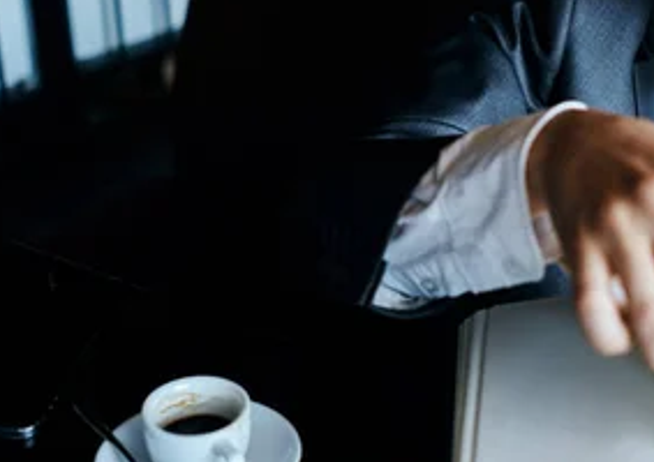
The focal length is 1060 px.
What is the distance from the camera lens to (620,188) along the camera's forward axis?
67 centimetres

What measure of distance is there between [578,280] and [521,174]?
138 mm

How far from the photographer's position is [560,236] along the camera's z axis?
0.74 m

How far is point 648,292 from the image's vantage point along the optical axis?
2.12 ft

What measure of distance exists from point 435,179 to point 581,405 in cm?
22

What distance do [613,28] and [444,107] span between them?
286 millimetres

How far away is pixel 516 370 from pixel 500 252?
96 millimetres

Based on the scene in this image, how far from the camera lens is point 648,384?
0.79m

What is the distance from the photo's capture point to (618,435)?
2.42 ft

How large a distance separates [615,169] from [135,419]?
462 millimetres

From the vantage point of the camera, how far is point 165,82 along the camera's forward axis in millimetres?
4008

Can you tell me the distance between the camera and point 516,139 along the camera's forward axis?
0.80 metres

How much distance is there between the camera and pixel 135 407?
94 centimetres

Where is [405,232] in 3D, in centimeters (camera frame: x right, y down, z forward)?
(7, 0, 91)

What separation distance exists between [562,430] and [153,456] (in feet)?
1.01

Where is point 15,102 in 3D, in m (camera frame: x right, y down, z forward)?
(-0.99, -0.41, 3.42)

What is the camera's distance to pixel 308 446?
0.89 m

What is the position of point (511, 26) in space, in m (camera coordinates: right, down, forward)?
(0.21, -0.24, 1.20)
